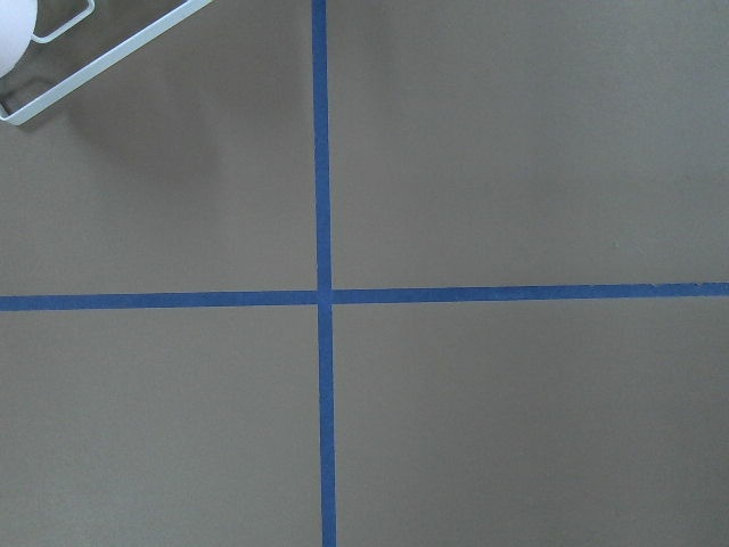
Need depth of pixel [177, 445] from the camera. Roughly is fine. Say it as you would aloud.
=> thirty-six centimetres
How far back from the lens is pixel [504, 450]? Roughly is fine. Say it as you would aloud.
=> thirty-seven centimetres
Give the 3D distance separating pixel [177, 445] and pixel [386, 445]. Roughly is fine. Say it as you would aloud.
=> fourteen centimetres
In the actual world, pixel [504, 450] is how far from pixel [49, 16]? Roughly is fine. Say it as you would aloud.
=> forty-three centimetres
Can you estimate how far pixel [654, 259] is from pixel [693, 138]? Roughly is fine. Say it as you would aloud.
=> nine centimetres
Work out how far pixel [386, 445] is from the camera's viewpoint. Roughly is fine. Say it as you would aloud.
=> thirty-seven centimetres
